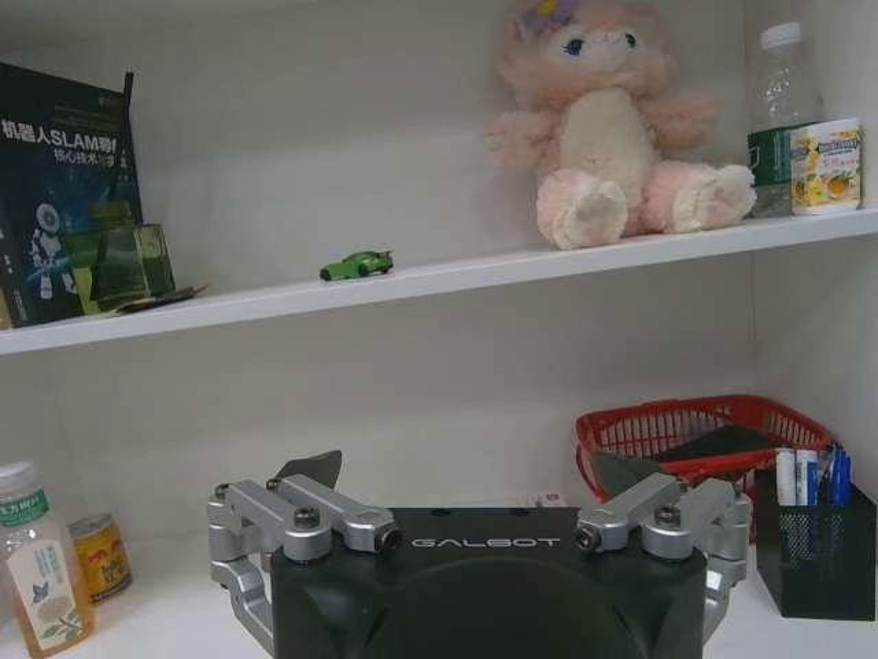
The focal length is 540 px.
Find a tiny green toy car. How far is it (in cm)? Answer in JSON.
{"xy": [358, 267], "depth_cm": 53.6}
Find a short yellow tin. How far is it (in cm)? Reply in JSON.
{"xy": [99, 552], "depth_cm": 64.3}
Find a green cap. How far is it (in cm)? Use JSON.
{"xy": [24, 508], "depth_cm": 55.8}
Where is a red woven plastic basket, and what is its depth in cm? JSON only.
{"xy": [692, 429], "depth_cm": 71.9}
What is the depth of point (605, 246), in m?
0.469
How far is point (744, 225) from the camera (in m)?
0.486
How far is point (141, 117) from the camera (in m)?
0.678
